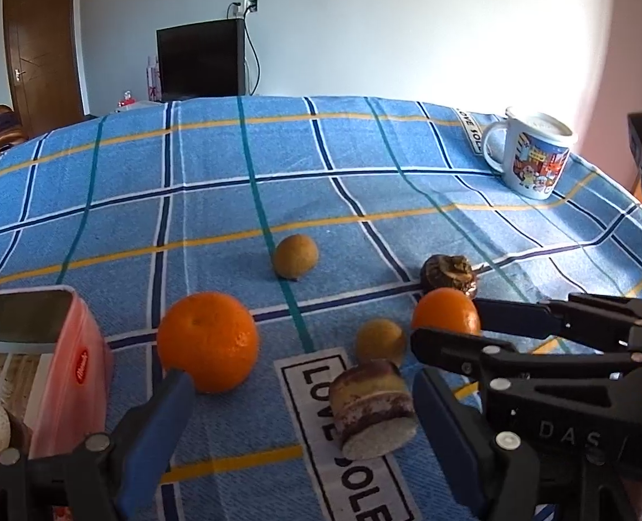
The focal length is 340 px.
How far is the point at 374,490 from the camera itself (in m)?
0.112

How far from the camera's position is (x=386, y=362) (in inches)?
5.20

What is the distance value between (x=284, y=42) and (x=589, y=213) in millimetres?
1416

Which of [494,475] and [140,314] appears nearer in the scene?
[494,475]

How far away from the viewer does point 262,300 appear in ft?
0.623

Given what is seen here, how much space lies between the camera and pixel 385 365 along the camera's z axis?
13.0cm

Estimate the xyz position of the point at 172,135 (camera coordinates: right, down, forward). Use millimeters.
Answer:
(-145, -126, 297)

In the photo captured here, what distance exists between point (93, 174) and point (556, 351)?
400 mm

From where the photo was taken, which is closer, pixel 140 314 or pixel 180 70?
pixel 140 314

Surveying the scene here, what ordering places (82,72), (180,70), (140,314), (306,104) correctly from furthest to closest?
(82,72) > (180,70) > (306,104) > (140,314)

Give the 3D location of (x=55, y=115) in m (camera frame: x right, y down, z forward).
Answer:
(-3.046, -1.778, 2.774)

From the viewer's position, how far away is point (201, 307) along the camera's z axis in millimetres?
137

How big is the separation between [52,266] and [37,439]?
0.173m

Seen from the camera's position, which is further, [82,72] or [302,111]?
[82,72]

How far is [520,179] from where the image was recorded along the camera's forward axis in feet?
1.171

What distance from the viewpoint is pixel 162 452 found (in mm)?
75

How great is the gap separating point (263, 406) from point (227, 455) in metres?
0.028

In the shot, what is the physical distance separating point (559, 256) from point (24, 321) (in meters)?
0.403

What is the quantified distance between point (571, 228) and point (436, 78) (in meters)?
0.923

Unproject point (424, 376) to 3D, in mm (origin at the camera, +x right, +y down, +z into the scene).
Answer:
(32, 36, 98)

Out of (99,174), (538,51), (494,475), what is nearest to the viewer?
(494,475)

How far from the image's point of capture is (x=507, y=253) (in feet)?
0.802

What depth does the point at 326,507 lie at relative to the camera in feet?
0.345
